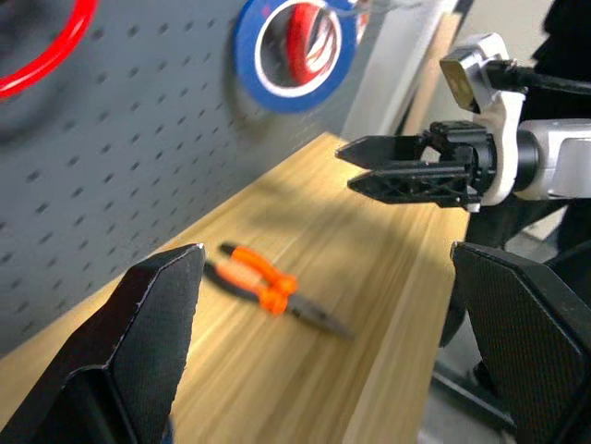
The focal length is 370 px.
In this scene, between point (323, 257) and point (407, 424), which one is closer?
point (407, 424)

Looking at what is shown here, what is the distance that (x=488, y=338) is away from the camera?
8.5 cm

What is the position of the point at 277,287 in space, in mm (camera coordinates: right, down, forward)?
(-14, 57, 331)

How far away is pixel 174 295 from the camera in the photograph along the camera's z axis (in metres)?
0.084

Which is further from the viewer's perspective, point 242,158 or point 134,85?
point 242,158

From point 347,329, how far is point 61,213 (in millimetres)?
242

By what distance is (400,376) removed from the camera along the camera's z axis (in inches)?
11.46

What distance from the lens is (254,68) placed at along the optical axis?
333 mm

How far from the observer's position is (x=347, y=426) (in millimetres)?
259

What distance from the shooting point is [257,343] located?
0.965ft

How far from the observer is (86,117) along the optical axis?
0.223 metres

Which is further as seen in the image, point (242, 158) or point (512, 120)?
point (242, 158)

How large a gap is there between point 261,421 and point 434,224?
1.065 feet

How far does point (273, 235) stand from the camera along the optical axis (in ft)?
1.276

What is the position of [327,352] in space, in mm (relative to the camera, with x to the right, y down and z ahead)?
(29, 110, 308)

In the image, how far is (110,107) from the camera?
0.770ft

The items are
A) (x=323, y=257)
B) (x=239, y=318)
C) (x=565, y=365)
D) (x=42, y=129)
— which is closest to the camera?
(x=565, y=365)

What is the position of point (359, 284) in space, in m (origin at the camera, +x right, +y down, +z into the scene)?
(0.066, 0.060, 0.358)

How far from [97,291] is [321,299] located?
203 mm

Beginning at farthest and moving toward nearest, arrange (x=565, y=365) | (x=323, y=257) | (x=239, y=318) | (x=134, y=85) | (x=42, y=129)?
(x=323, y=257) → (x=239, y=318) → (x=134, y=85) → (x=42, y=129) → (x=565, y=365)

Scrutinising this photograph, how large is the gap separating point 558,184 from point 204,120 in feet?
0.969

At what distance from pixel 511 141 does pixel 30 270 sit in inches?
13.85

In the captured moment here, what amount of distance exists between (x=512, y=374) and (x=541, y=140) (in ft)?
0.845
